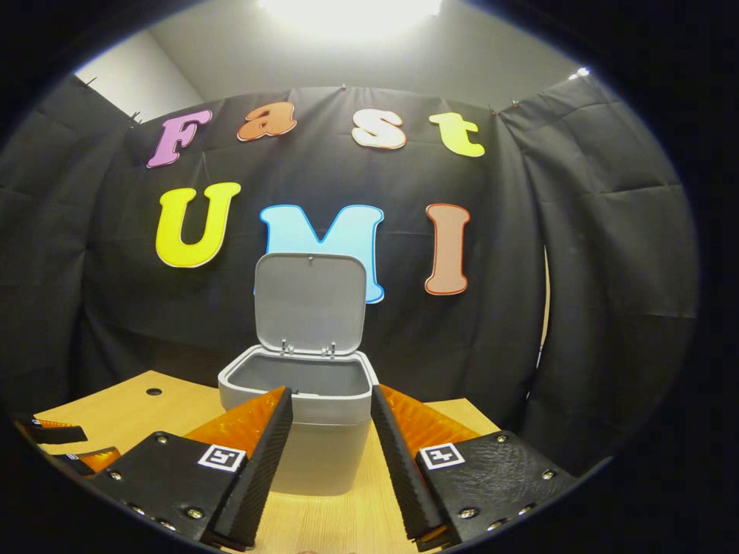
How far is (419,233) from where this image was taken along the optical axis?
681 millimetres

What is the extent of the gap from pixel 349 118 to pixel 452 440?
0.942m

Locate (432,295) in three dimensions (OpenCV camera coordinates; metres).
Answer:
(0.185, 0.061, 0.700)

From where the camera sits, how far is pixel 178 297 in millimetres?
583

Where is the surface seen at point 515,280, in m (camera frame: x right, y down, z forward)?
(0.472, 0.008, 0.691)

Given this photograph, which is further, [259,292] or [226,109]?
[226,109]

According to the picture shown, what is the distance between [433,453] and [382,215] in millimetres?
656

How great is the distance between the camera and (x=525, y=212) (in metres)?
0.688

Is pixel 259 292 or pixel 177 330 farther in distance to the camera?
pixel 177 330

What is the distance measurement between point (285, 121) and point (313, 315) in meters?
0.764

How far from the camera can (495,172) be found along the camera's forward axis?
0.719 meters

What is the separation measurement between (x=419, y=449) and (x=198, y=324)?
747 millimetres

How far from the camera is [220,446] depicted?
0.062 m

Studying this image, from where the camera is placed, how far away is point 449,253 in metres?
0.698

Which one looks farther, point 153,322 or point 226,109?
point 226,109

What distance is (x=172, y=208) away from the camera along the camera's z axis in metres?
0.577

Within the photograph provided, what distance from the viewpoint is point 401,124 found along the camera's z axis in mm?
717

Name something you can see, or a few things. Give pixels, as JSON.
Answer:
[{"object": "bin", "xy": [298, 415]}]
